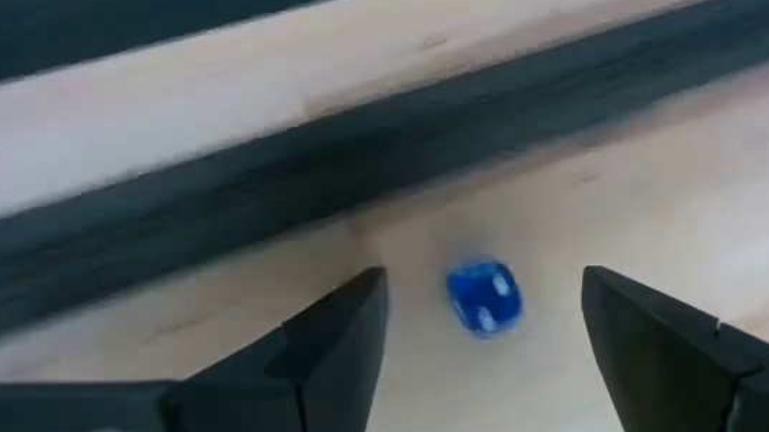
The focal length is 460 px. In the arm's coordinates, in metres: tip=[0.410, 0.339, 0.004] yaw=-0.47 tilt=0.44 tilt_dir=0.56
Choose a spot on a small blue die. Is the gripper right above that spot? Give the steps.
Small blue die: pixel (485, 295)
Where the gripper would land: (492, 286)
Offset right in the image ~ -0.003 m
Offset up in the image ~ -0.001 m
Image right, in the arm's axes = (cos(yaw), sin(yaw)) = (cos(-0.47), sin(-0.47)) = (0.892, -0.453)
Image up, in the arm's axes = (-sin(yaw), cos(yaw)) = (0.453, 0.892)
Move = offset right * image right + offset up * image up = -0.003 * (0.892, -0.453) + (-0.001) * (0.453, 0.892) = (-0.003, 0.000) m
Target = tip + move = (0.410, 0.339) + (-0.003, 0.000) = (0.407, 0.339) m
Distance to move = sqrt((-0.003)**2 + 0.000**2) = 0.003 m
Lined up (within 0.02 m)? 0.003 < 0.02, so yes
